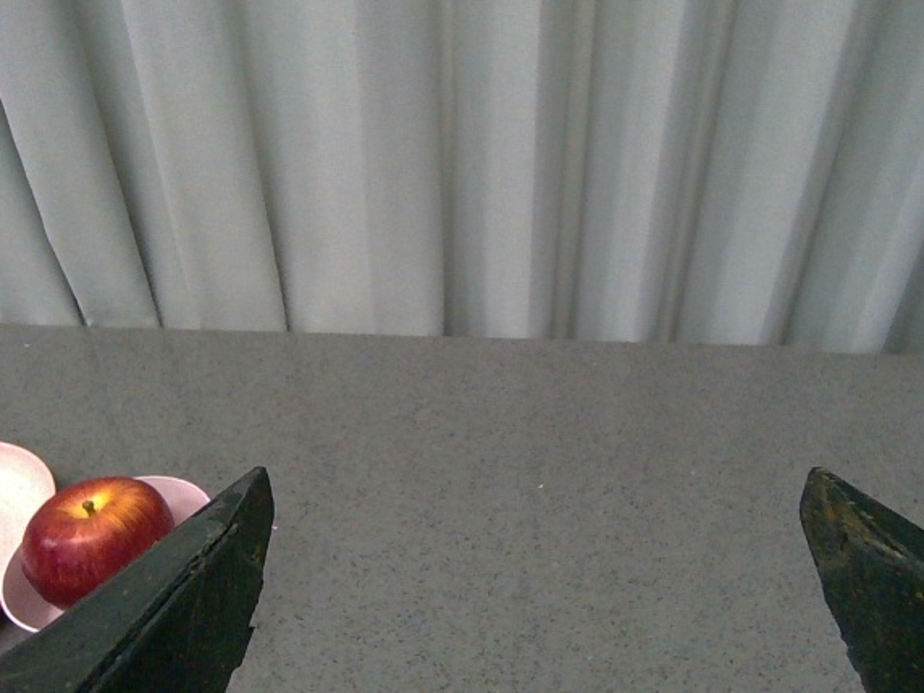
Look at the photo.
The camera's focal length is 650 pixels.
### Lateral offset direction of the apple located at x=104, y=520 relative to the TCP: left or right?
left

### In the camera on the hand, the apple located at x=104, y=520 is how much up or down from the gripper center line in cm? A rough figure will do.
down by 20

### In the approach direction, what's the distance between the fingertips and the apple located at x=104, y=520 in cm? A rough figure will do. Just the number.
19

